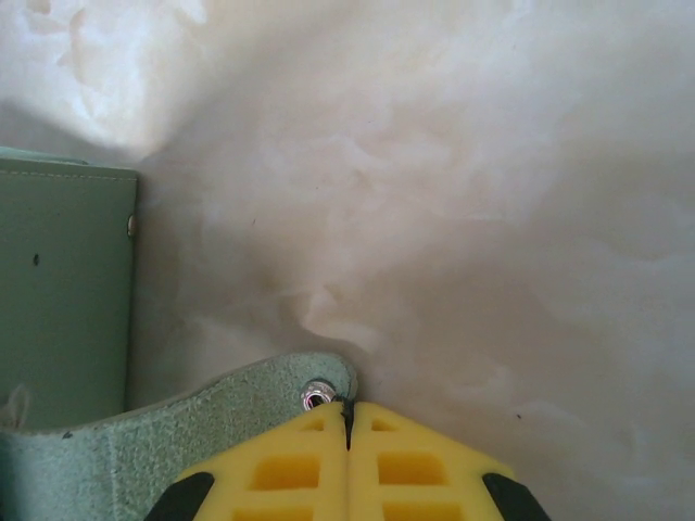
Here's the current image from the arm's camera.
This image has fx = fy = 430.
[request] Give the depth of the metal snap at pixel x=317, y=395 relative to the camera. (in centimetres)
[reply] The metal snap at pixel x=317, y=395 sits about 10 centimetres away.
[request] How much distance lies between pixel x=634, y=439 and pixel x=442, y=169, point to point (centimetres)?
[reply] ~6 centimetres
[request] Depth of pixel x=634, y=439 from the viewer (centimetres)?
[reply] Depth: 7 centimetres.
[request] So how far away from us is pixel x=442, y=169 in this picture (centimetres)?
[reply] It's about 9 centimetres away.
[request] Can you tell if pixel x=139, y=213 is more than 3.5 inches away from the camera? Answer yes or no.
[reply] Yes.
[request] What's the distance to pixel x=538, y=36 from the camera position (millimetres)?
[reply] Depth: 76 millimetres.
